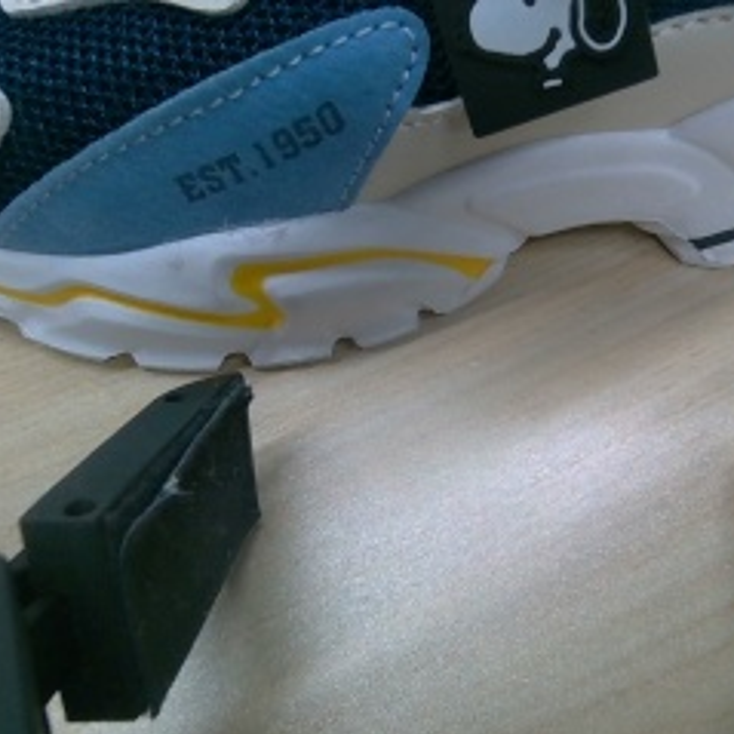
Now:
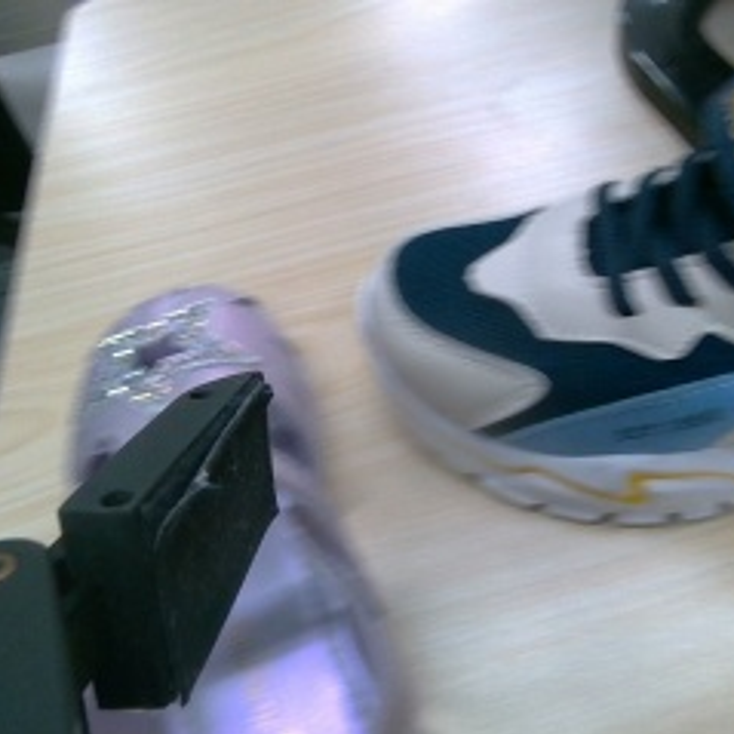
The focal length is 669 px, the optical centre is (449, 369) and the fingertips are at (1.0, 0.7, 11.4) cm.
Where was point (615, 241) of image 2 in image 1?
out of view
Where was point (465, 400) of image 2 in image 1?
out of view
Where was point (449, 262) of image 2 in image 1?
out of view
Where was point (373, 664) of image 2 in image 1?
out of view
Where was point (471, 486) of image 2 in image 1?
[16, 345]
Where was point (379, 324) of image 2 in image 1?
out of view
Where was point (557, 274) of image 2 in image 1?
out of view
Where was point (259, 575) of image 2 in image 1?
out of view
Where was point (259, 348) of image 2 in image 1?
out of view
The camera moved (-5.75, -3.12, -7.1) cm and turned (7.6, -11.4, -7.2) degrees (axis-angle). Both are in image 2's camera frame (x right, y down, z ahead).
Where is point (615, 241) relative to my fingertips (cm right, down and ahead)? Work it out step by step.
Same point in image 1: out of view, so can't triangulate
Depth ≈ 17.2 cm
Right of the camera = (x - centre x) · depth / focal length = (615 - 449) · 17.2 / 669 = 4.3 cm
Down from the camera = (y - centre y) · depth / focal length = (241 - 369) · 17.2 / 669 = -3.3 cm
From the fingertips = (right, down, depth) - fingertips = (4.3, -3.3, 17.2) - (1.0, 0.7, 11.4) = (3.3, -4.0, 5.8) cm
Between the fingers? no
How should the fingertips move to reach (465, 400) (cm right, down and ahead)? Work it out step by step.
Same point in image 1: out of view, so can't triangulate
Depth ≈ 17.8 cm
Right of the camera = (x - centre x) · depth / focal length = (465 - 449) · 17.8 / 669 = 0.4 cm
Down from the camera = (y - centre y) · depth / focal length = (400 - 369) · 17.8 / 669 = 0.8 cm
From the fingertips = (right, down, depth) - fingertips = (0.4, 0.8, 17.8) - (1.0, 0.7, 11.4) = (-0.6, 0.1, 6.4) cm
Between the fingers? no
